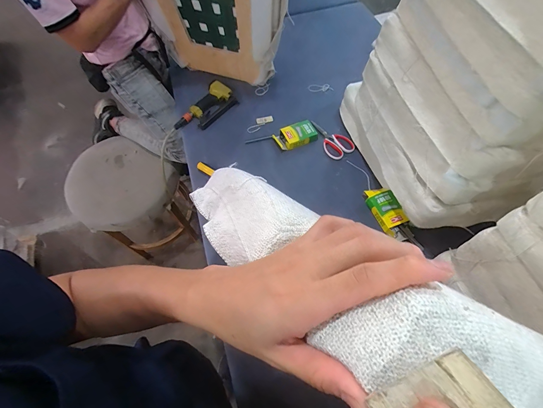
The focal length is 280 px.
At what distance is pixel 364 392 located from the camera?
0.507 ft

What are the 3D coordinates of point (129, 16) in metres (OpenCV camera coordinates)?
(-0.455, -0.600, 0.883)

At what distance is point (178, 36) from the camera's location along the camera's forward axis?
1.037 m

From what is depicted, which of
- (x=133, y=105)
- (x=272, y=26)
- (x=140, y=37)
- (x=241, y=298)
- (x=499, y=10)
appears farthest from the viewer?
(x=133, y=105)

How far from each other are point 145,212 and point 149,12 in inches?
28.42

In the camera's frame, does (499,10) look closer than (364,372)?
No

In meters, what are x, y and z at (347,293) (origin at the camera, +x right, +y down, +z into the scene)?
(0.045, 0.053, 0.164)

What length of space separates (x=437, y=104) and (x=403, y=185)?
21.6 centimetres

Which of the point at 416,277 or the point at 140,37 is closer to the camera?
the point at 416,277

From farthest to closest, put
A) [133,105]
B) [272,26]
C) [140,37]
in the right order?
1. [133,105]
2. [140,37]
3. [272,26]

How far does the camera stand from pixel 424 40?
653 mm

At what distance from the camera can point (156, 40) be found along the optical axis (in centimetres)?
103.5

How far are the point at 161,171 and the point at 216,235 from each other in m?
0.919

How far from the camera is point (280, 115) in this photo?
109.2 cm

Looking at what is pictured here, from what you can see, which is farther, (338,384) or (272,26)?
(272,26)

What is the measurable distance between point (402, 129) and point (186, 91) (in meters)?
0.862

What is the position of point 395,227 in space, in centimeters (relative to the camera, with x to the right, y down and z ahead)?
(36.3, 6.9, 81.1)

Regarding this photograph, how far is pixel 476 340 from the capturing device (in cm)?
15.6

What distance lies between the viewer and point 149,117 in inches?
43.54

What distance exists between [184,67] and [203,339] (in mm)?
1272

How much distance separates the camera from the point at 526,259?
51.4 cm

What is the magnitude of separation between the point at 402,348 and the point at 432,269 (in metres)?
0.046

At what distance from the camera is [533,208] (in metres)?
0.477
